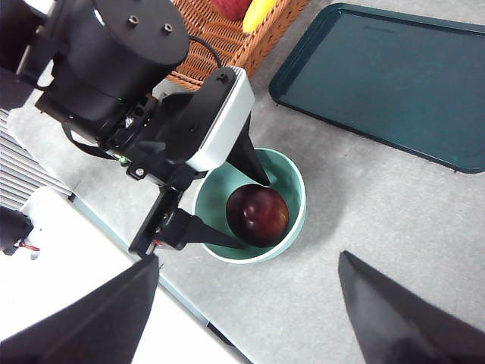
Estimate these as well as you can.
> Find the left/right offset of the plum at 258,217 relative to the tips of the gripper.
Right 0.8 cm.
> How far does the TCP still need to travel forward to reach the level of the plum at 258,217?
17.3 cm.
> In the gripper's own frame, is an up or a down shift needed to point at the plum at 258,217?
Down.
